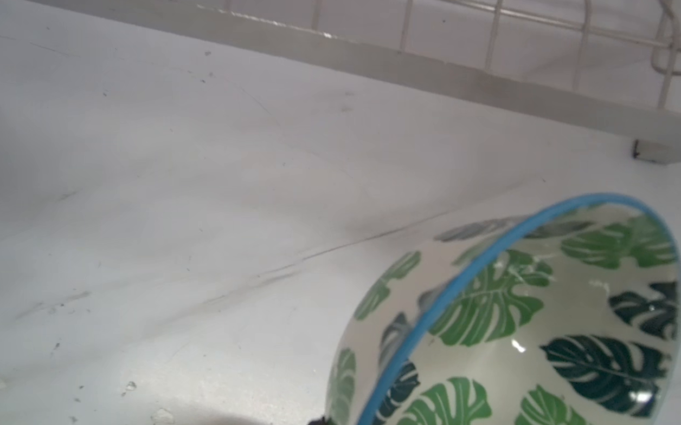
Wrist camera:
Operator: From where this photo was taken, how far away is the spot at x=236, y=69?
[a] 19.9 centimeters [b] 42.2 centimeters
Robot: [a]
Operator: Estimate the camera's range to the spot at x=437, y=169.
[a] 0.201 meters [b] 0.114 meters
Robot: [a]
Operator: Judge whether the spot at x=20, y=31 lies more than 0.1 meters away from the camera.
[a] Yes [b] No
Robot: [a]
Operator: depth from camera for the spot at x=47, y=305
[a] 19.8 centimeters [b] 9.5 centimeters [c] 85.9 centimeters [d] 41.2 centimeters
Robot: [a]
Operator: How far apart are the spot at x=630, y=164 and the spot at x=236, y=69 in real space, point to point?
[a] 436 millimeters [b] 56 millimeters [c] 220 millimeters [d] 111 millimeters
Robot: [c]
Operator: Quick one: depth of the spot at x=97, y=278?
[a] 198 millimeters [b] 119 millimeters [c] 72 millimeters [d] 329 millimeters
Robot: [a]
